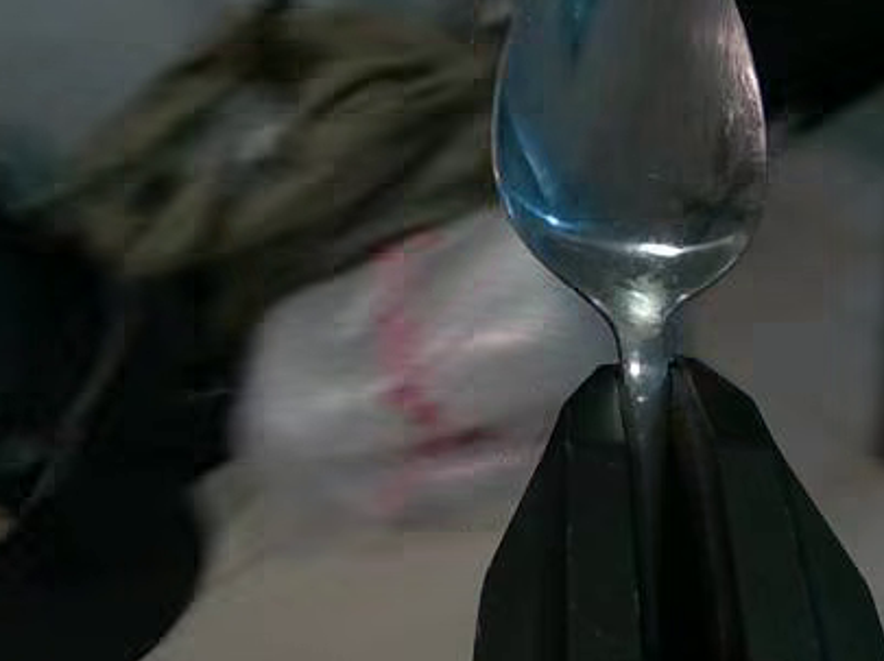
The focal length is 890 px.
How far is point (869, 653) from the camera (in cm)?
6.9
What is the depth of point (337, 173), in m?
1.044
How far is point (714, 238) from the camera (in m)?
0.125
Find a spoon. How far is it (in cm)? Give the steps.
Pixel: (629, 116)
Opposite edges: (534, 253), (760, 204)
Span in pixels = sqrt((760 - 534)^2 + (253 - 204)^2) = 231 px
Real span: about 3.4 cm
Depth = focal length * real span / span in pixels = 890 * 3.4 / 231 = 13.1 cm
